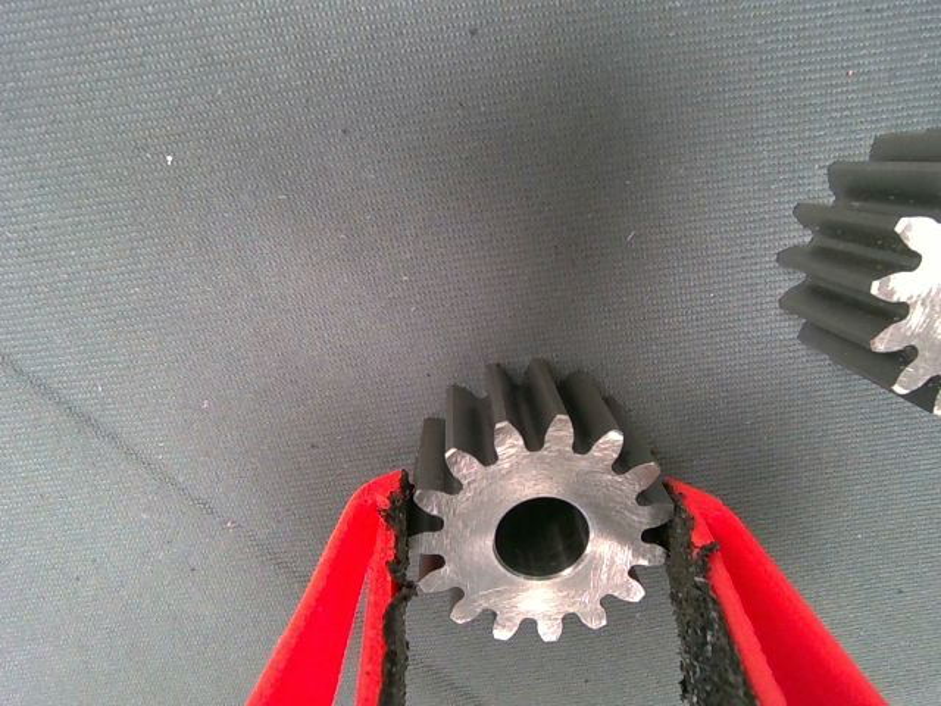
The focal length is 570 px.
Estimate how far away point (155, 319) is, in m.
0.099
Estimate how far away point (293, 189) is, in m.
0.093
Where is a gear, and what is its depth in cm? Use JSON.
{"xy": [531, 478], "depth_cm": 8.0}
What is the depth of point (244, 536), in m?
0.114
